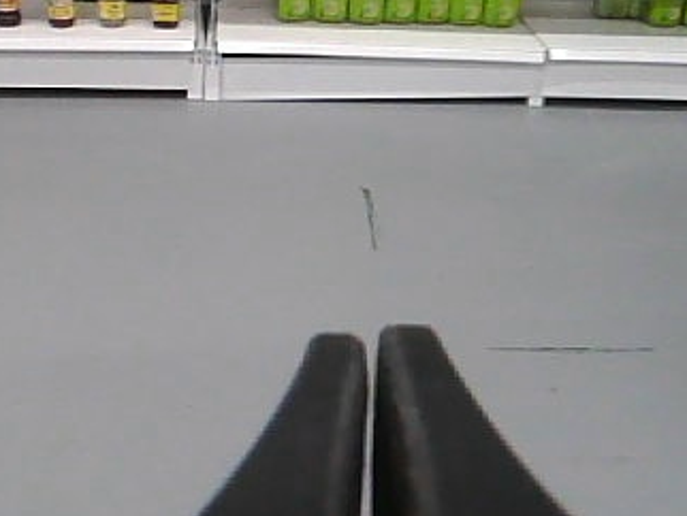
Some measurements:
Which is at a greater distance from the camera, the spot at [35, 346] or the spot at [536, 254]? The spot at [536, 254]
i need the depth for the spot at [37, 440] 153 centimeters
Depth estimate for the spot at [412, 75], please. 274 centimeters
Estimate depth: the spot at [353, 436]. 10 centimeters
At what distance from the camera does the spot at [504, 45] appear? 279 centimeters
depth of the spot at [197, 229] 210 centimeters
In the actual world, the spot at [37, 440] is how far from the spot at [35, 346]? 23 centimeters
